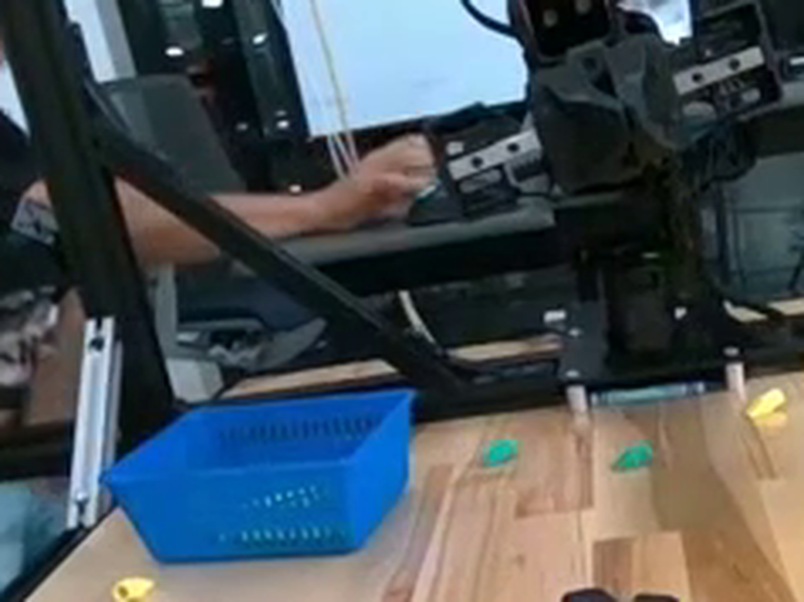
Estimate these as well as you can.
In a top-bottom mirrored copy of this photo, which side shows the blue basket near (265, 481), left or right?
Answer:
Left.
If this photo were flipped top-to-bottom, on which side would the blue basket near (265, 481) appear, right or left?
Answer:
Left.
